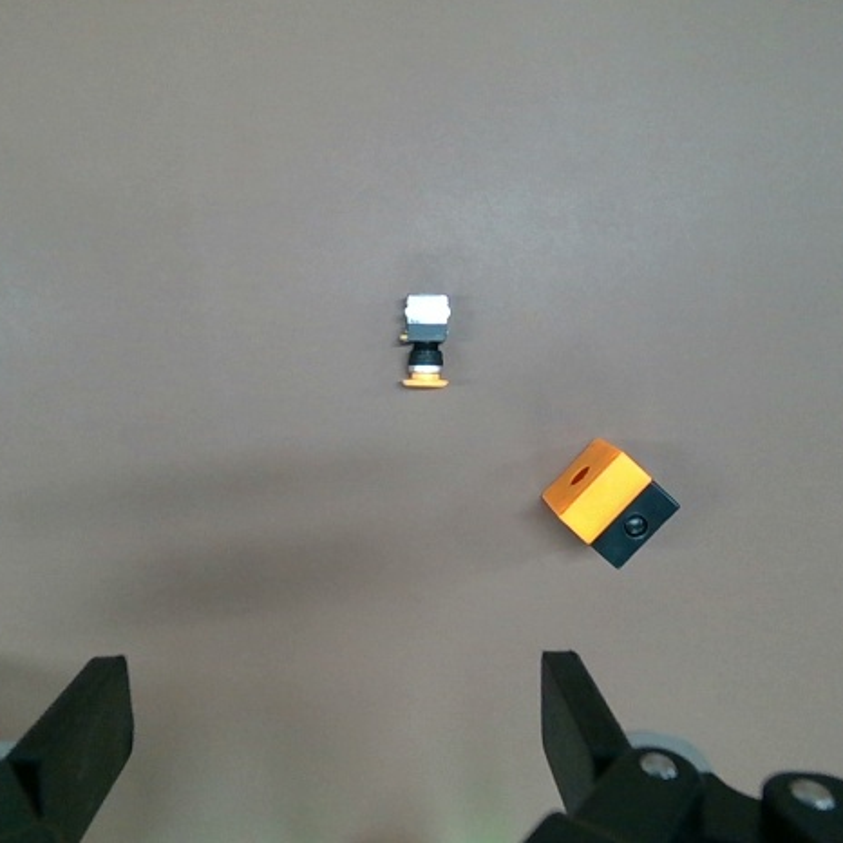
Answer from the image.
The sideways correction needed to align the end effector with the orange cube seen at <608, 503> is 190 mm to the right.
The horizontal offset in the image from the tool tip to the yellow-capped button seen at <427, 342> is 53 mm to the right.
The depth of the orange cube seen at <608, 503> is 542 mm.
Along where the gripper points, the separation between its tips and the yellow-capped button seen at <427, 342> is 430 mm.
To point right at the yellow-capped button seen at <427, 342>, the image-frame shift for the gripper is up.
